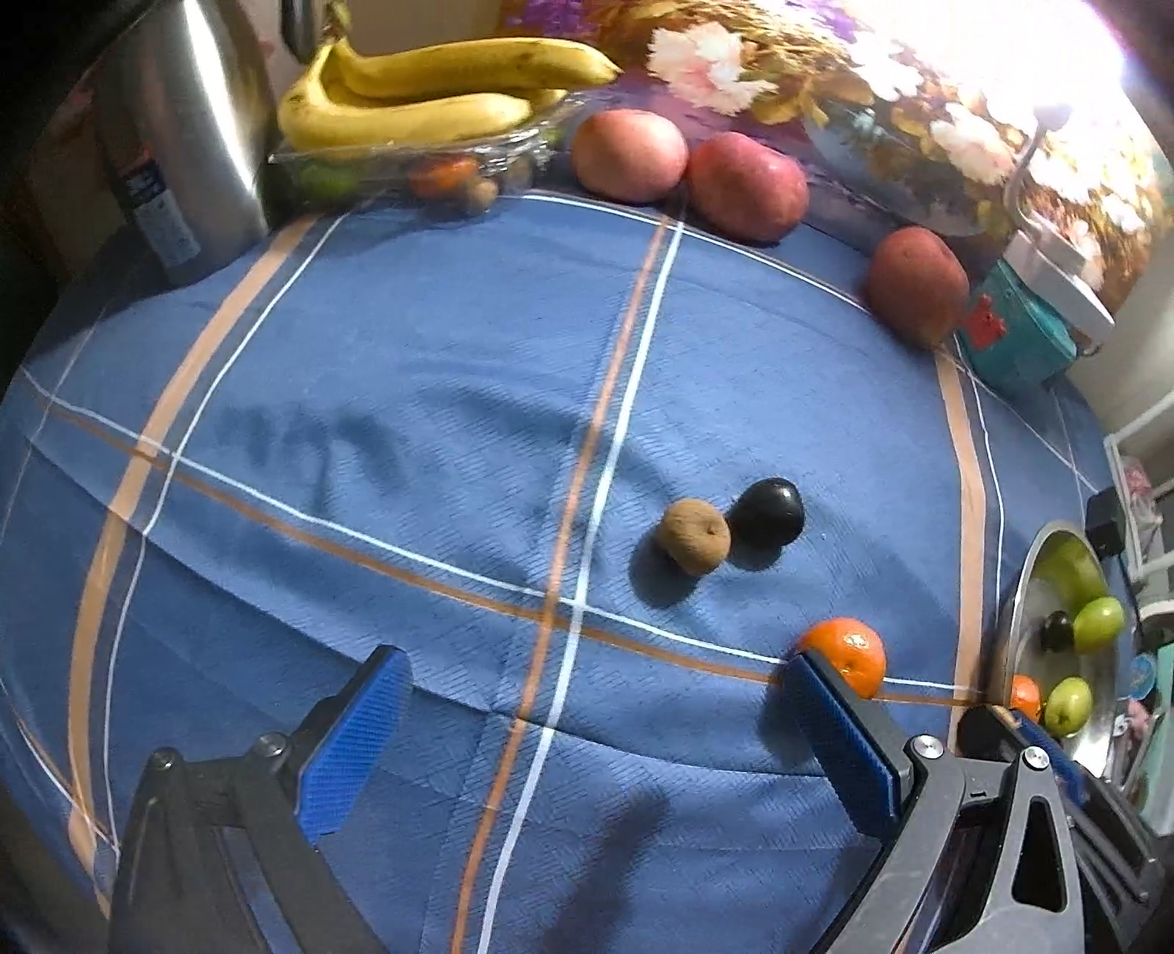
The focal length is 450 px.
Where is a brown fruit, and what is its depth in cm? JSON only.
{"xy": [690, 531], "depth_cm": 14.8}
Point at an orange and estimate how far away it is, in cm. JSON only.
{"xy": [850, 643], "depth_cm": 13.4}
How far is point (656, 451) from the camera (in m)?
0.175
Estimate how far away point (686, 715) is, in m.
0.145
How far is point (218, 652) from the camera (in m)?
0.125
